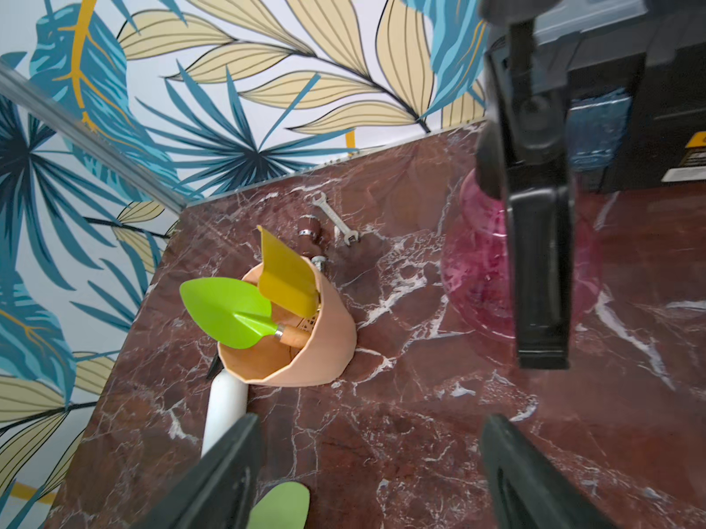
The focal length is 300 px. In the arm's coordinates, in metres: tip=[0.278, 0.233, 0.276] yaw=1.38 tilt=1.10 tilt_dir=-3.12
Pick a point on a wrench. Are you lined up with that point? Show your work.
Wrench: at (336, 219)
Spot straight below the gripper: (473, 461)
Gap right in the image ≈ -0.170 m
Gap up in the image ≈ 0.335 m
Image right, in the arm's axes = (cos(yaw), sin(yaw)) = (cos(1.38), sin(1.38)) = (0.190, 0.982)
Image up, in the arm's axes = (-sin(yaw), cos(yaw)) = (-0.982, 0.190)
Move = gap right × image right + gap up × image up = -0.170 × (0.190, 0.982) + 0.335 × (-0.982, 0.190) = (-0.361, -0.103) m
Target = tip + move = (0.278, 0.233) + (-0.361, -0.103) = (-0.083, 0.130) m
Distance to move = √((-0.361)² + (-0.103)²) = 0.375 m
Lined up (within 0.02 m)? 0.375 ≥ 0.02, so no
